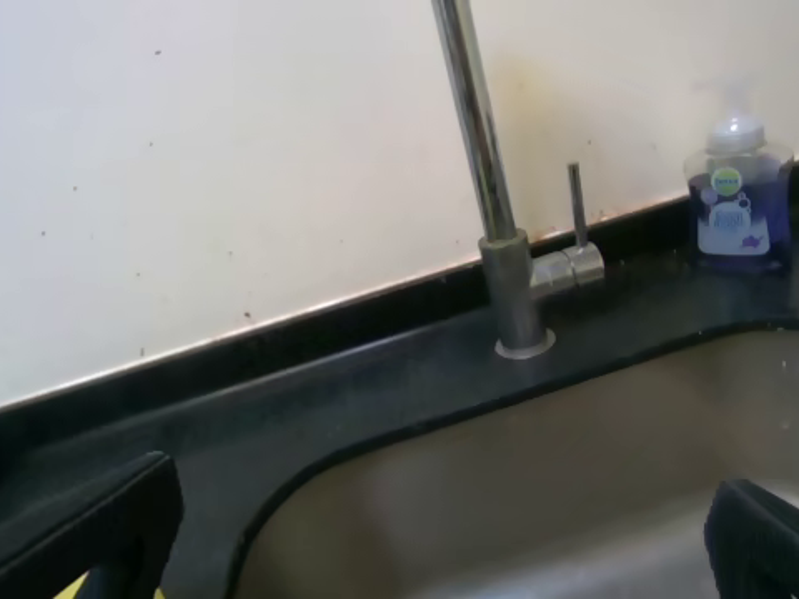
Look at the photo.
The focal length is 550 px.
Suppose this photo were printed on window glass so it reads correctly from indoors. Seen from indoors, is the soap bottle at <736, 172> to the right or left of the faucet at <525, 280>?
Answer:
Right
Should a hand pushing the faucet at <525, 280> toward the gripper rest on its right side, camera's view?
Answer:
Yes
Taking the top-left corner as the origin, which would have the maximum y pixel coordinate, the faucet at <525, 280> or the soap bottle at <736, 172>?
Answer:
The faucet
